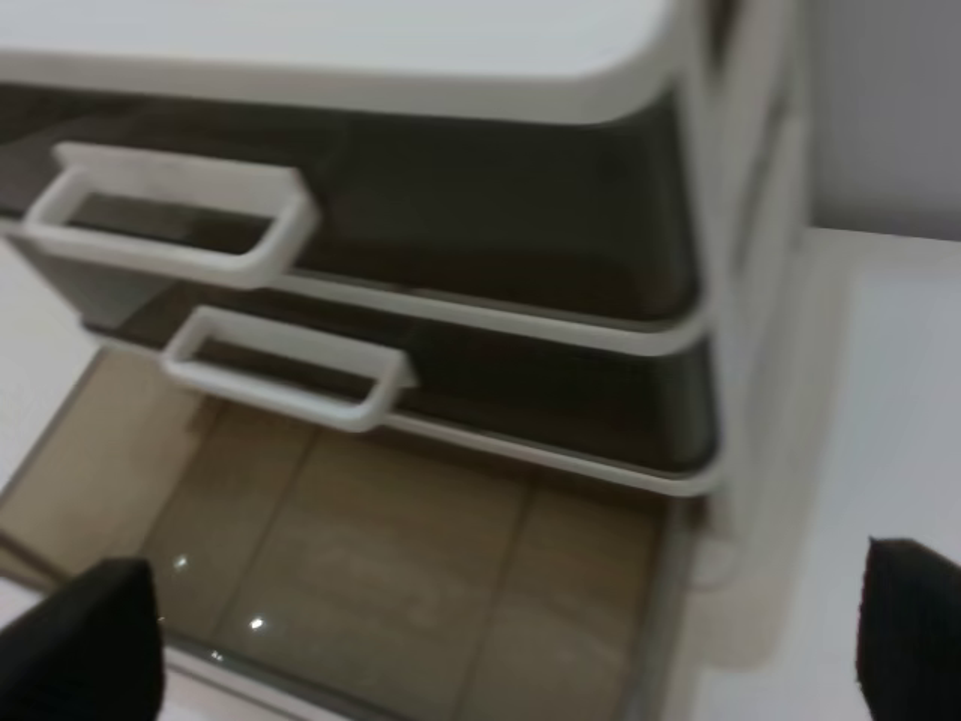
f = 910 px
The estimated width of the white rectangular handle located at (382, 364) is 1.5in.
